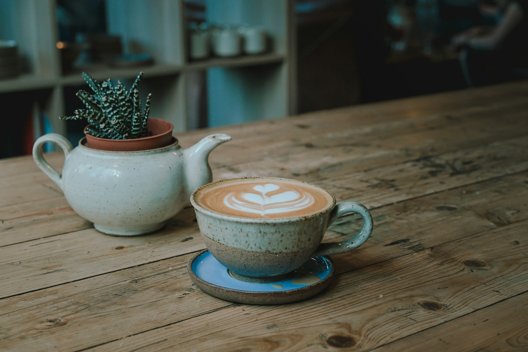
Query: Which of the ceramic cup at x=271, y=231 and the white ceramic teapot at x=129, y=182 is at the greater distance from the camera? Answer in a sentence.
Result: The white ceramic teapot is further.
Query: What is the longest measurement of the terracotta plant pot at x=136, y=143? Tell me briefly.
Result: Approximately 83 mm.
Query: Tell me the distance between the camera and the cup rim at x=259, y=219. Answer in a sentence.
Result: It's 657 mm away.
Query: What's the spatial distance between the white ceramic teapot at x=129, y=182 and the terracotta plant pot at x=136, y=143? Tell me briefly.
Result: Roughly 41 mm in a straight line.
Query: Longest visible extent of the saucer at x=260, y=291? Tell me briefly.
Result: 116 mm, roughly.
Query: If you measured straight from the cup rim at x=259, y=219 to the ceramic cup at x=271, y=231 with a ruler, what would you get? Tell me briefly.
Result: About 14 mm, straight-line.
